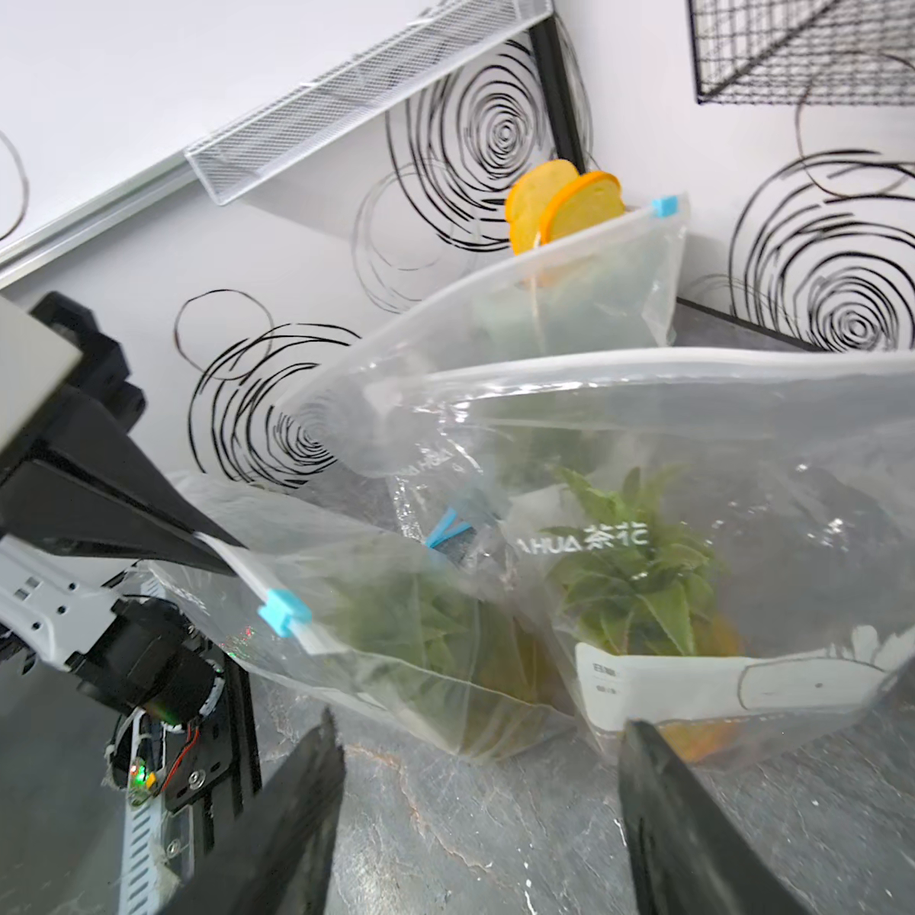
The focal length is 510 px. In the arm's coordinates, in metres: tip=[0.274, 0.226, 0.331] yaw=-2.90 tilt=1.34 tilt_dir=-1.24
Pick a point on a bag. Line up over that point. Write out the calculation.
Bag: pixel (756, 516)
Going straight down, the gripper lands: below the picture
Offset right in the picture ≈ 0.085 m
Offset up in the picture ≈ 0.104 m
Picture right, in the arm's axes = (cos(yaw), sin(yaw)) = (cos(-2.90), sin(-2.90)) = (-0.971, -0.239)
Picture up, in the arm's axes = (-sin(yaw), cos(yaw)) = (0.239, -0.971)
Move = offset right · picture right + offset up · picture up = 0.085 · (-0.971, -0.239) + 0.104 · (0.239, -0.971) = (-0.058, -0.121) m
Goal = tip + move = (0.274, 0.226) + (-0.058, -0.121) = (0.216, 0.105) m
Length of the move = √((-0.058)² + (-0.121)²) = 0.134 m
Lined up before the move (within 0.02 m)? 0.134 ≥ 0.02, so no
